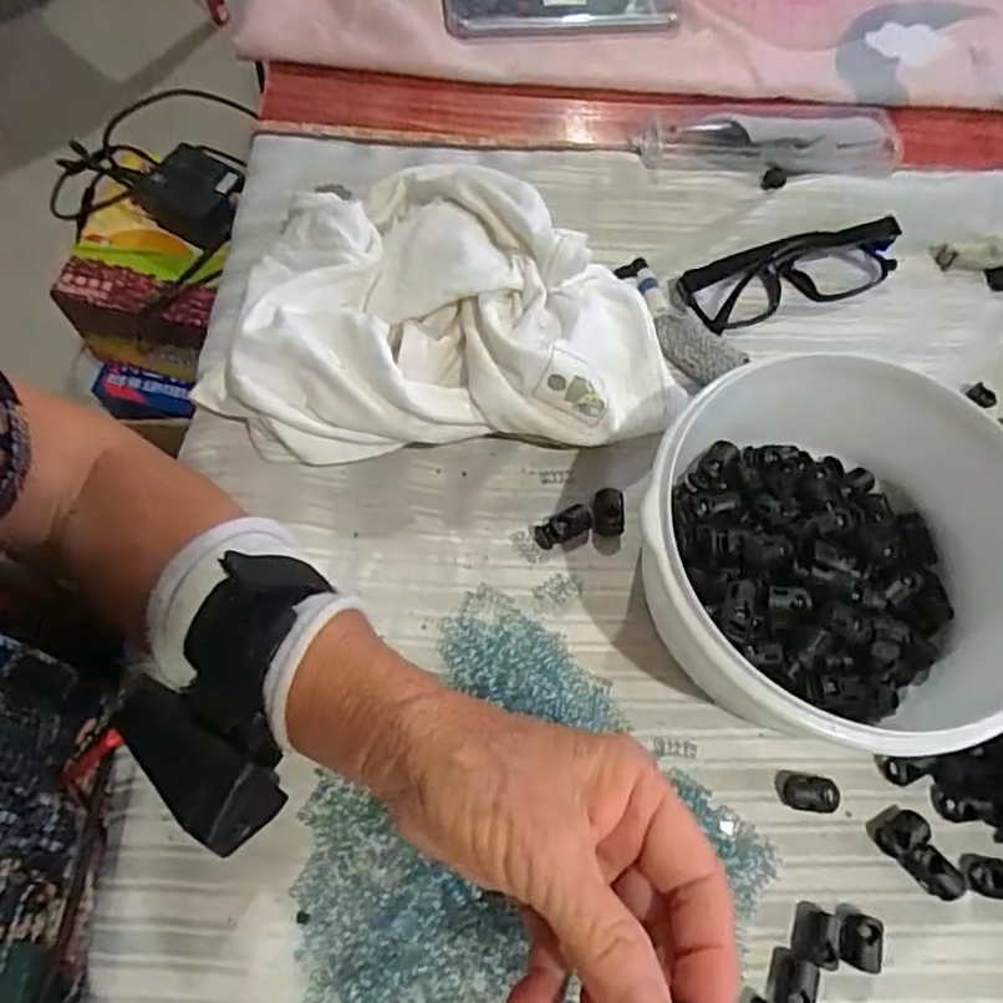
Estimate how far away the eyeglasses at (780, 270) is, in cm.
40.4
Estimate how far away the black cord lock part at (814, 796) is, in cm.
30.3
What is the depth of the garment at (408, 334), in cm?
36.7
